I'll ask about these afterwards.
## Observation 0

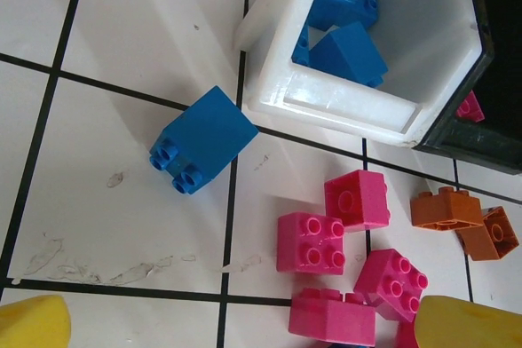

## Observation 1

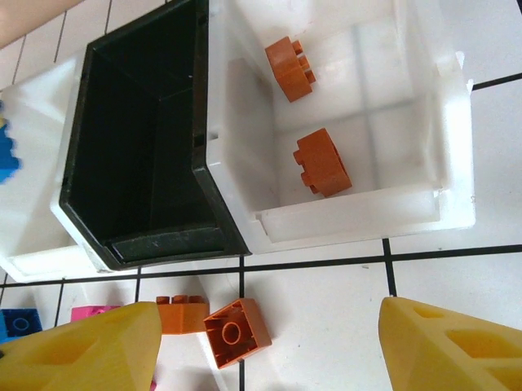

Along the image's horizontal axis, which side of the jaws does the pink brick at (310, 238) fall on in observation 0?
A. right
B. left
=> A
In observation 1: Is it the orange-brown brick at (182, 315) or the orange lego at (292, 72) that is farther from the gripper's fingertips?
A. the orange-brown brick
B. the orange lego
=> B
